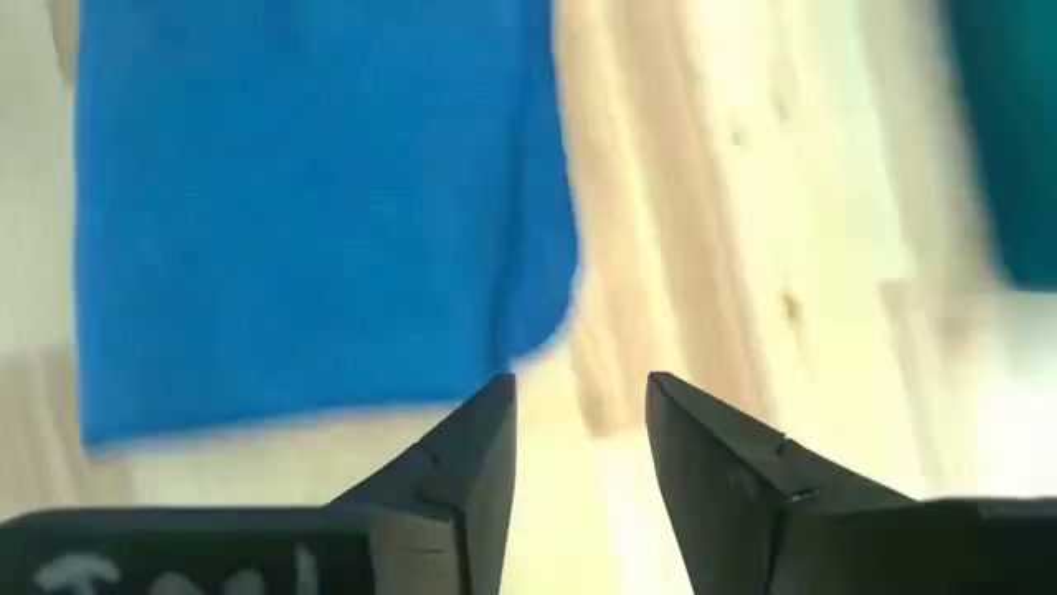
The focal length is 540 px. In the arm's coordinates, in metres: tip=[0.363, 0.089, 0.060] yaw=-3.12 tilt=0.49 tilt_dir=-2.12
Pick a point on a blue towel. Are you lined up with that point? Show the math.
Blue towel: pixel (327, 230)
Where the gripper would land: (499, 364)
Gap right in the picture: about -0.054 m
Gap up in the picture: about 0.042 m
Picture right, in the arm's axes = (cos(yaw), sin(yaw)) = (cos(-3.12), sin(-3.12)) = (-1.000, -0.022)
Picture up, in the arm's axes = (-sin(yaw), cos(yaw)) = (0.022, -1.000)
Move = gap right * picture right + gap up * picture up = -0.054 * (-1.000, -0.022) + 0.042 * (0.022, -1.000) = (0.055, -0.041) m
Goal = tip + move = (0.363, 0.089) + (0.055, -0.041) = (0.418, 0.048) m
Length of the move = sqrt(0.055^2 + (-0.041)^2) = 0.069 m
Lined up (within 0.02 m)? 0.069 >= 0.02, so no
